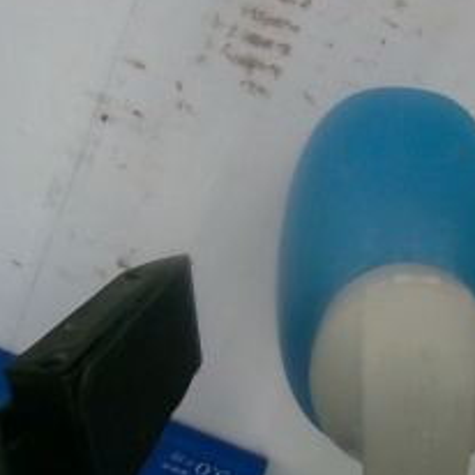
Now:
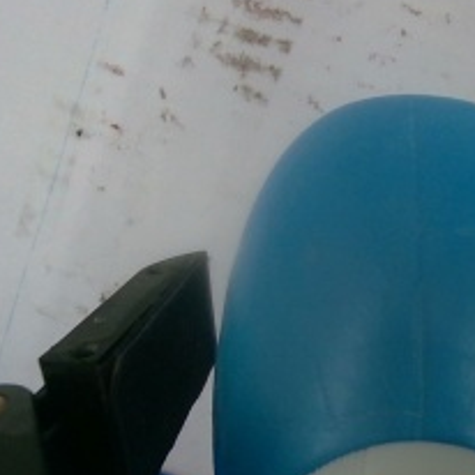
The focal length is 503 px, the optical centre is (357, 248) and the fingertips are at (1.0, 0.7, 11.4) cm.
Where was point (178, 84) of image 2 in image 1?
[193, 78]
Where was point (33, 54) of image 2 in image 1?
[65, 48]
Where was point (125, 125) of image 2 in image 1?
[145, 112]
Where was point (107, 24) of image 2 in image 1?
[132, 25]
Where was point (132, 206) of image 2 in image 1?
[149, 181]
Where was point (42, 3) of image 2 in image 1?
[75, 5]
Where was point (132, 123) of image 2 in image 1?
[152, 110]
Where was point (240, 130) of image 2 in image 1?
[245, 118]
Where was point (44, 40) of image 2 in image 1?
[76, 37]
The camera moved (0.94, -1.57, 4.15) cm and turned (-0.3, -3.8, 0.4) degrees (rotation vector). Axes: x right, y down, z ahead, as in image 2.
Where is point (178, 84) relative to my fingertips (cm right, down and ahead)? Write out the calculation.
Same point in image 1: (193, 78)
Lens distortion: small
Without the rotation = (193, 78) rotated by (0.3, 3.8, -0.4) degrees = (228, 79)
Shift in x = 228 - 178 = 50 px
Pixels from centre = 228 - 357 = -129 px
Depth = (focal length · move right - pixels from centre · move ahead) / shift = (503 · 0.94 - (-129) · 4.15) / 50 = (472.82 - (-535.35)) / 50 = 1008.17 / 50 = 20.2 cm
Right of the camera = (x - centre x) · depth / focal length = (178 - 357) · 20.2 / 503 = -7.2 cm
Down from the camera = (y - centre y) · depth / focal length = (84 - 248) · 20.2 / 503 = -6.6 cm
Offset = (right, down, depth) - fingertips = (-7.2, -6.6, 20.2) - (1.0, 0.7, 11.4) = (-8.2, -7.3, 8.8) cm
Is that point where the fingertips would close? no
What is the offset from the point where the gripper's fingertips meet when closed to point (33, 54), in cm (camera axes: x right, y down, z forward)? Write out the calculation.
Same point in image 1: (65, 48)
Lens distortion: small
Without the rotation = (65, 48) rotated by (0.3, 3.8, -0.4) degrees = (106, 54)
Shift in x = 106 - 33 = 73 px
Pixels from centre = 106 - 357 = -251 px
Depth = (focal length · move right - pixels from centre · move ahead) / shift = (503 · 0.94 - (-251) · 4.15) / 73 = (472.82 - (-1041.65)) / 73 = 1514.47 / 73 = 20.7 cm
Right of the camera ≈ -13.5 cm
Down from the camera ≈ -8.1 cm
Offset = (right, down, depth) - fingertips = (-13.5, -8.1, 20.7) - (1.0, 0.7, 11.4) = (-14.5, -8.8, 9.3) cm
Is that point where the fingertips would close? no
